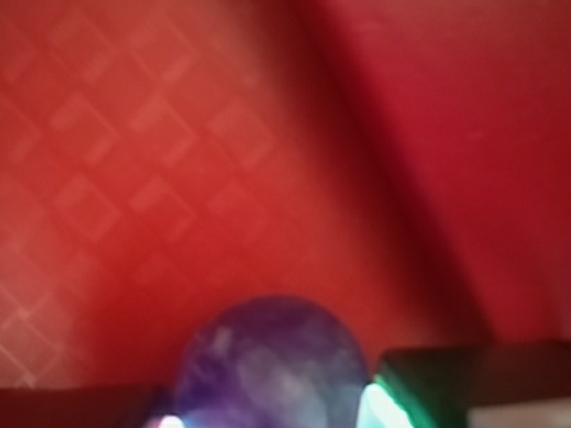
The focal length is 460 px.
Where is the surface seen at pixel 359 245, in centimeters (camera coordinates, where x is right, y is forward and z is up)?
(1.3, 7.9, -0.5)

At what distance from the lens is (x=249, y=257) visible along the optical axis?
0.257 ft

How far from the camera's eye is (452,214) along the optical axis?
2.44 inches

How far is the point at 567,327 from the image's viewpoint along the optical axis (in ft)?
0.211

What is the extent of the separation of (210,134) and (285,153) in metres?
0.013

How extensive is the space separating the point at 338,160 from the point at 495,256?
2.9 cm

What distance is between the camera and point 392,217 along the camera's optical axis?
7.8 centimetres

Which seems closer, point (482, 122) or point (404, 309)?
point (482, 122)

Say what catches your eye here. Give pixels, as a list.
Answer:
- small dark-purple marble (268,393)

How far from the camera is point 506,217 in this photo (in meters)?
0.062

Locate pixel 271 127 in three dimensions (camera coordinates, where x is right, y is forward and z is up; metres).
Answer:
(-0.002, 0.076, 0.014)

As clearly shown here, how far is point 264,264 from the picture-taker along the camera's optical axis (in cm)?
7.9

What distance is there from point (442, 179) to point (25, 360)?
0.250 feet

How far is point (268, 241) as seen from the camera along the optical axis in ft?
0.256

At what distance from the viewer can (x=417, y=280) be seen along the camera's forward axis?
3.13 inches

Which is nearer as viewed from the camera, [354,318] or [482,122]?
[482,122]
